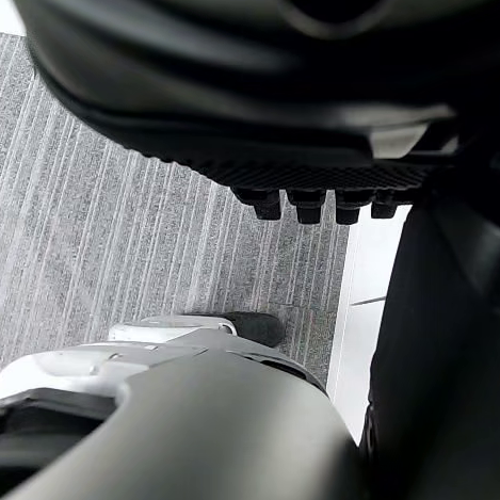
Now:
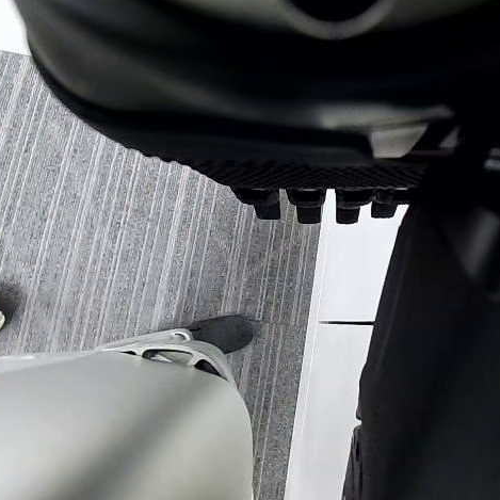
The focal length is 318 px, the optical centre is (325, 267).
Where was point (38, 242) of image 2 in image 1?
[82, 224]
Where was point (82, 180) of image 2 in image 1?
[123, 165]
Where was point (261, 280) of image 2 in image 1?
[292, 265]
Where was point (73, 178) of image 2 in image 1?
[114, 163]
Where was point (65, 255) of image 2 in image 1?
[107, 236]
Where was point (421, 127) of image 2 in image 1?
on the gripper
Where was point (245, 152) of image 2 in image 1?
on the gripper
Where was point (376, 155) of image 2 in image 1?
on the gripper
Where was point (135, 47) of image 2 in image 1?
on the gripper
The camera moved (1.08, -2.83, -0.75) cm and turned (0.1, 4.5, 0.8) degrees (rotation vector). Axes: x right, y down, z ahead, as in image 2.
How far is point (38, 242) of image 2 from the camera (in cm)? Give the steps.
Match in image 1: (82, 224)
Lens distortion: small
Without the rotation = (82, 224) rotated by (-0.1, -4.5, -0.8) degrees = (39, 225)
Shift in y = 225 - 242 = -17 px
Pixels from centre = 225 - 267 = -42 px
Depth = (focal length * move down - pixels from centre * move ahead) / shift = (318 * (-2.83) - (-42) * (-0.75)) / (-17) = (-899.94 - 31.5) / (-17) = -931.44 / (-17) = 54.8 cm
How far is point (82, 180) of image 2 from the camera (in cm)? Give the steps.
Match in image 1: (123, 165)
Lens distortion: small
Without the rotation = (123, 165) rotated by (-0.1, -4.5, -0.8) degrees = (85, 163)
Shift in y = 163 - 180 = -17 px
Pixels from centre = 163 - 267 = -104 px
Depth = (focal length * move down - pixels from centre * move ahead) / shift = (318 * (-2.83) - (-104) * (-0.75)) / (-17) = (-899.94 - 78) / (-17) = -977.94 / (-17) = 57.5 cm
